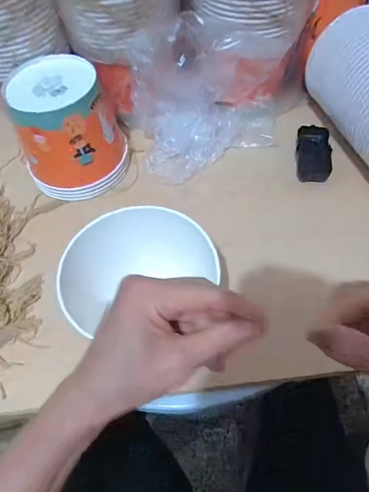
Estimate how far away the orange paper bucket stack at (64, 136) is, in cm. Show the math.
Edge pixels: (33, 58), (95, 197)
Actual size ≈ 23.6 cm
Size in the image = √((95 − 33)² + (197 − 58)²) = 152 px
Focal length ≈ 380 px
Distance = focal length × actual size ÷ size in the image = 380 × 23.6 ÷ 152 = 59.0 cm
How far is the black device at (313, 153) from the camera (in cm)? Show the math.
Edge pixels: (313, 125), (313, 182)
Actual size ≈ 9.4 cm
Size in the image = 182 − 125 = 57 px
Distance = focal length × actual size ÷ size in the image = 380 × 9.4 ÷ 57 = 62.7 cm
